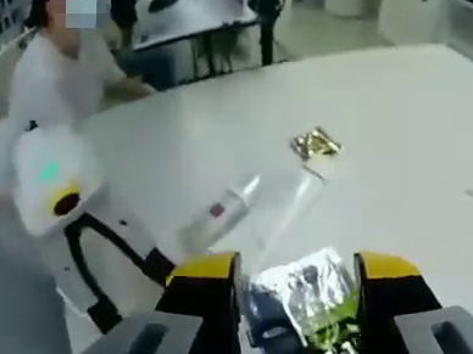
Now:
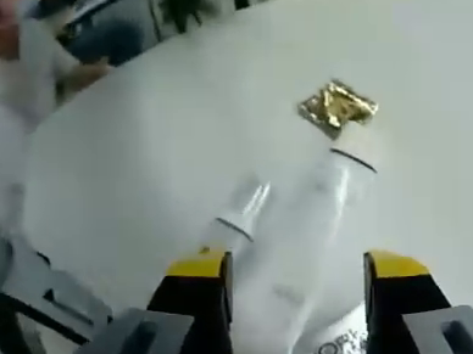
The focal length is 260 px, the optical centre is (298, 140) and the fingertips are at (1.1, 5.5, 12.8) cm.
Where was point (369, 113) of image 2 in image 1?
[336, 152]
